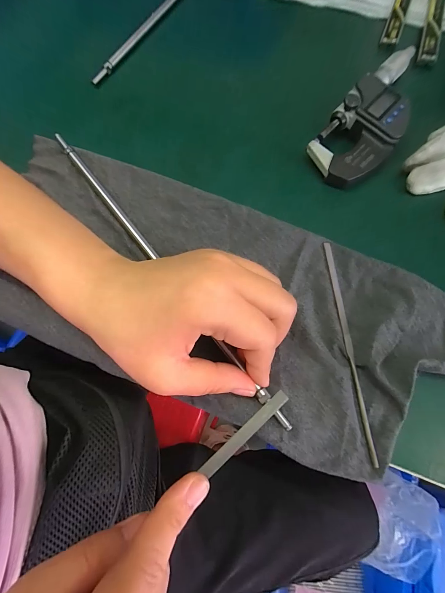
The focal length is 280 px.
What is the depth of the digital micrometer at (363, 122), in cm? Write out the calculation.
Edge pixels: (415, 50), (320, 174)
Real size ≈ 12.7 cm
Size in pixels = √((415 - 320)² + (174 - 50)²) = 156 px
Depth = focal length × real size / size in pixels = 280 × 12.7 / 156 = 22.8 cm
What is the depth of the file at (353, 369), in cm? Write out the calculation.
Edge pixels: (326, 241), (375, 469)
Real size ≈ 14.8 cm
Size in pixels = √((375 - 326)² + (469 - 241)²) = 233 px
Depth = focal length × real size / size in pixels = 280 × 14.8 / 233 = 17.8 cm
